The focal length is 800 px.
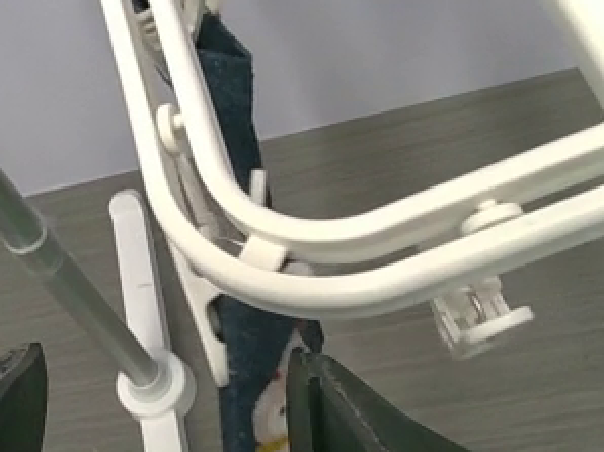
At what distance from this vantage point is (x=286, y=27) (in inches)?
24.25

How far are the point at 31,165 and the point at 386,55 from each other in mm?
330

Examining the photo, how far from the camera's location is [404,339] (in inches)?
23.87

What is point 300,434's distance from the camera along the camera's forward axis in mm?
141

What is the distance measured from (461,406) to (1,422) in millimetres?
497

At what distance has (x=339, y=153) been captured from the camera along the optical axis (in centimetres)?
70.2

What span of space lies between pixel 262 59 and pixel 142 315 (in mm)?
226

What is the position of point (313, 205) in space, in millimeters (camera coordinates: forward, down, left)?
(681, -16, -8)

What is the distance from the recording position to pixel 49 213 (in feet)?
2.42

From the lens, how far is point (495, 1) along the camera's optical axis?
0.62 metres

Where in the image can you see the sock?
(244, 382)

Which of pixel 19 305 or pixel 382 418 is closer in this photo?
pixel 382 418

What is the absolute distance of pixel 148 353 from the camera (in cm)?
60.3

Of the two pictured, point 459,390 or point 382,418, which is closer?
point 382,418

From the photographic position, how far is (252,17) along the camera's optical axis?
604mm

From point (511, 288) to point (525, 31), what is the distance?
20.1 centimetres

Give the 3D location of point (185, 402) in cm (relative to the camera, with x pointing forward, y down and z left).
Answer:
(60.1, 13.6, 9.0)

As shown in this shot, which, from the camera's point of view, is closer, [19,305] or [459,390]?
[459,390]
